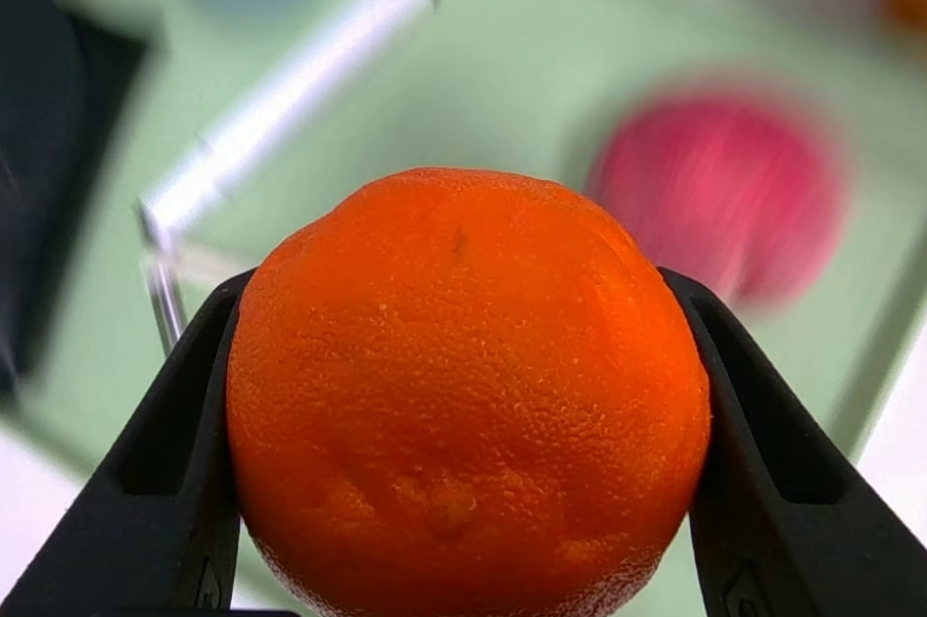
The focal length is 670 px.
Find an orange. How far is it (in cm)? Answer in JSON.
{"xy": [468, 416], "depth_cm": 7.8}
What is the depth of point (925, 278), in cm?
22.9
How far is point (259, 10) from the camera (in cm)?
28.7
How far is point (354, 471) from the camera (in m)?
0.082
